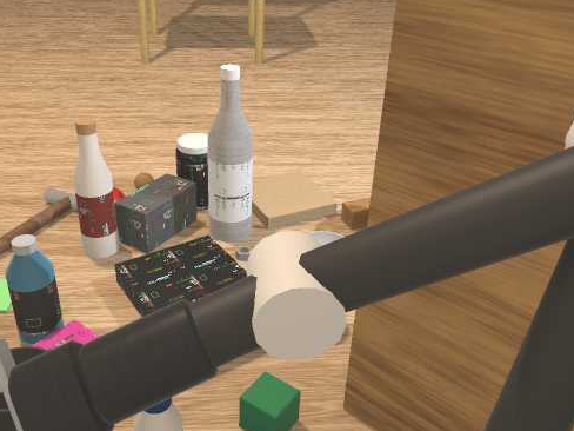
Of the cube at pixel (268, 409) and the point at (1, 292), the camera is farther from the point at (1, 292).
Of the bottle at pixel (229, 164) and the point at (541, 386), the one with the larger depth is the bottle at pixel (229, 164).
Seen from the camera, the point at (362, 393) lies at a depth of 69.4 cm.
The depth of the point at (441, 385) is 61.1 cm.
